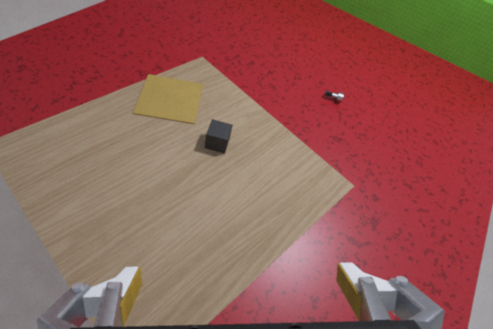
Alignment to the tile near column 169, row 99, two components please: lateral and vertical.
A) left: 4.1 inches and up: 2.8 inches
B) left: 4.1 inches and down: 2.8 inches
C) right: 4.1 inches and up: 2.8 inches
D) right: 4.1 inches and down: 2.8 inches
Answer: A) left: 4.1 inches and up: 2.8 inches
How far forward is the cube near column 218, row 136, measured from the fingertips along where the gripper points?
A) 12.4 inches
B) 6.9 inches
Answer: A) 12.4 inches
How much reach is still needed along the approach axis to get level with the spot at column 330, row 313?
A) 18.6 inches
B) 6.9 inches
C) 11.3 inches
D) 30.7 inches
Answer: B) 6.9 inches
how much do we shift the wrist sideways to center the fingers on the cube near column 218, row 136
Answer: Left: 0.8 inches.
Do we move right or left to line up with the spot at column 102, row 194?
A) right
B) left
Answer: B) left
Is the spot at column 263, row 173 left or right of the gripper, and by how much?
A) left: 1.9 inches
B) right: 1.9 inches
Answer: B) right: 1.9 inches
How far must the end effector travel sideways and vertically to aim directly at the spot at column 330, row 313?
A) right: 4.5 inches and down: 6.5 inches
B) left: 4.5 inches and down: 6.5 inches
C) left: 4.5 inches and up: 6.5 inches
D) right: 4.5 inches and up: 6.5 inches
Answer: A) right: 4.5 inches and down: 6.5 inches
